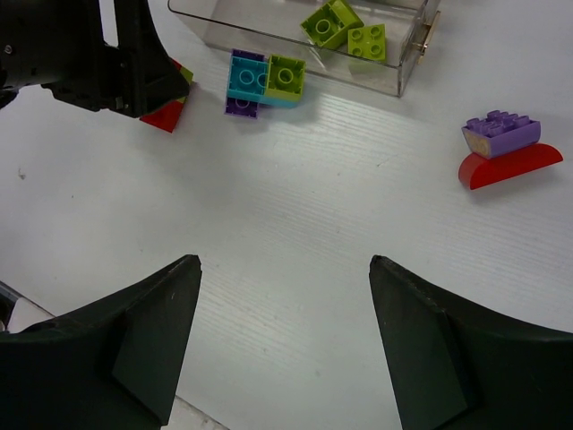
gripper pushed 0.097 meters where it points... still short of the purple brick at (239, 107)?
yes

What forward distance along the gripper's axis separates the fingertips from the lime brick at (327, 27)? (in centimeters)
That'd be 26.2 centimeters.

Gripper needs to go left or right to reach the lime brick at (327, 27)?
Right, no doubt.

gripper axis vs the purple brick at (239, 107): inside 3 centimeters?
no

